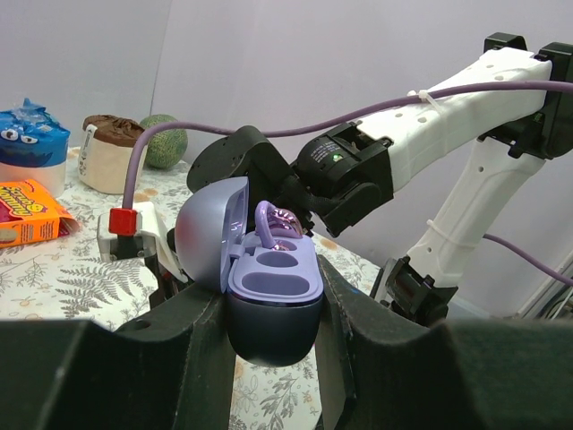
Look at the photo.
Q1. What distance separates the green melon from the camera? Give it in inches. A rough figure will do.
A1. 30 in.

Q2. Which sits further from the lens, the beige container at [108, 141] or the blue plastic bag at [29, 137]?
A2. The beige container.

